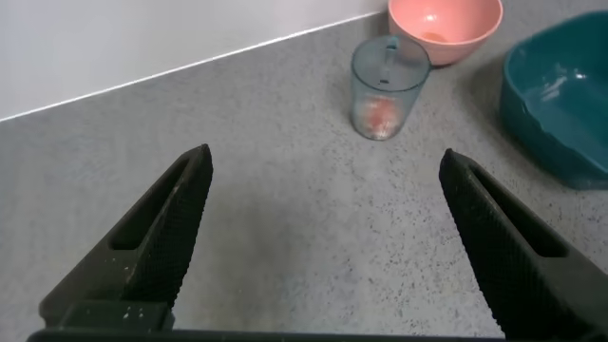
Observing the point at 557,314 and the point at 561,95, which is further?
the point at 561,95

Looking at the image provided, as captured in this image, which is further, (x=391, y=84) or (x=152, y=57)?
(x=152, y=57)

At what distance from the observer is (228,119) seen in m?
0.45

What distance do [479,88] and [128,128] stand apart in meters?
0.52

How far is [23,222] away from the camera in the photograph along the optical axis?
0.41 m

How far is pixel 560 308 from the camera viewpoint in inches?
2.52

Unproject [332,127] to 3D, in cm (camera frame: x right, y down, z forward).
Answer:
(4.7, -5.9, 42.9)

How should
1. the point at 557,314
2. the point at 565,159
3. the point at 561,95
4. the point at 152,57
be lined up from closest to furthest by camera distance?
the point at 557,314 → the point at 565,159 → the point at 561,95 → the point at 152,57

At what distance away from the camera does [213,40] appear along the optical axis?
0.49 m

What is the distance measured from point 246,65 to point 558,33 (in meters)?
0.42

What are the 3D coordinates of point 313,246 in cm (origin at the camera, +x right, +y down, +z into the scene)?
(1.9, 9.0, 35.9)

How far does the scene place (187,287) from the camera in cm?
35.1

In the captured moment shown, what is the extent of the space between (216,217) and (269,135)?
133 mm

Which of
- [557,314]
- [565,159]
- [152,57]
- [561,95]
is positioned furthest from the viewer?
[152,57]

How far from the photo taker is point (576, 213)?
1.145 ft

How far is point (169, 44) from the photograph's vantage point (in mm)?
471

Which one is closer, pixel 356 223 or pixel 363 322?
pixel 363 322

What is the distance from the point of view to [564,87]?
414 mm

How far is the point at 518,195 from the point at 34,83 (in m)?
0.69

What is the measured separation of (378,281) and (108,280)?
1.033 feet

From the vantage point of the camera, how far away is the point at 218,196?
0.40m

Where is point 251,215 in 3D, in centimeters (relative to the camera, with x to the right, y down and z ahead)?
(-5.8, 5.6, 38.3)

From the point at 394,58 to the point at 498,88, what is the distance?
0.18 m
